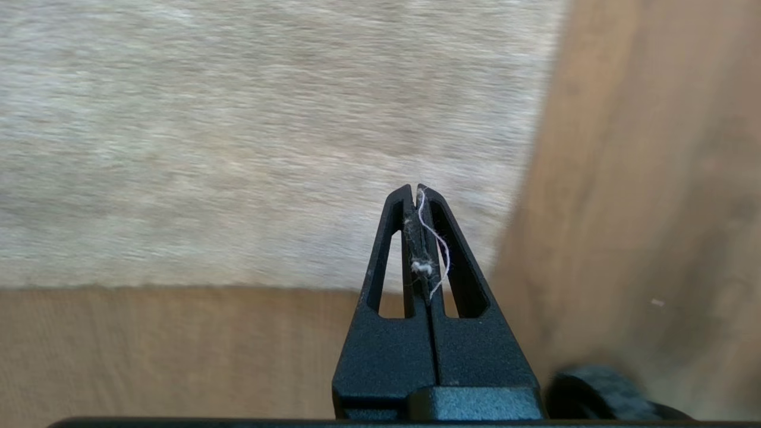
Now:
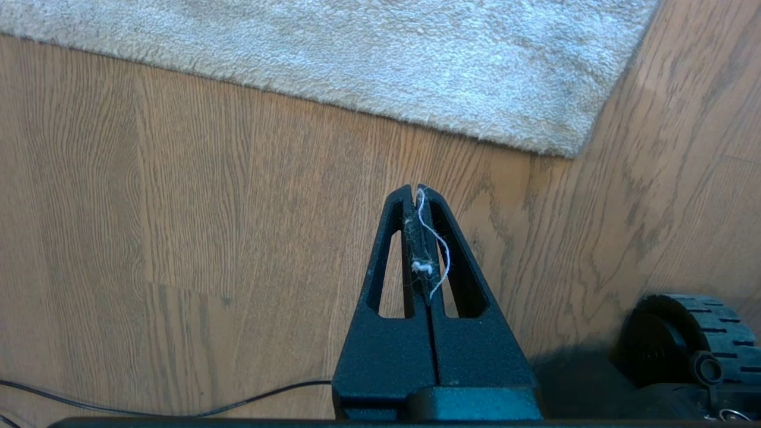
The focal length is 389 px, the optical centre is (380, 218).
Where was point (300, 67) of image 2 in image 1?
[187, 257]
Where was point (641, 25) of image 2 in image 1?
[523, 166]
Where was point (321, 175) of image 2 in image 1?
[229, 357]
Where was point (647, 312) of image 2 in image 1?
[563, 394]
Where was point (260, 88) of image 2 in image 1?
[136, 287]
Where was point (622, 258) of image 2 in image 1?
[534, 348]
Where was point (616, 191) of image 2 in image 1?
[521, 296]
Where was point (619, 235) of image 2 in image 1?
[529, 330]
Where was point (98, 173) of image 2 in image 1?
out of view
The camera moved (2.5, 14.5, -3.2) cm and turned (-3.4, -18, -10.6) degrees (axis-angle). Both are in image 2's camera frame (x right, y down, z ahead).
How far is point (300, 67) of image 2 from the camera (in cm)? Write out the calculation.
Match in image 1: (187, 257)
Lens distortion: small
With the camera's turn undone = (187, 257) rotated by (3.4, 18, 10.6) degrees = (321, 209)
Parallax in y = 209 - 67 = 142 px
Pixels from centre = 209 - 218 = -9 px
Depth = (focal length · move down - pixels from centre · move ahead) / parallax = (389 · 14.5 - (-9) · (-3.2)) / 142 = (5640.5 - 28.8) / 142 = 5611.7 / 142 = 39.5 cm
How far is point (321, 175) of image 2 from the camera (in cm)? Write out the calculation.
Match in image 1: (229, 357)
Lens distortion: small
With the camera's turn undone = (229, 357) rotated by (3.4, 18, 10.6) degrees = (340, 306)
Parallax in y = 306 - 175 = 131 px
Pixels from centre = 306 - 218 = 88 px
Depth = (focal length · move down - pixels from centre · move ahead) / parallax = (389 · 14.5 - 88 · (-3.2)) / 131 = (5640.5 - (-281.6)) / 131 = 5922.1 / 131 = 45.2 cm
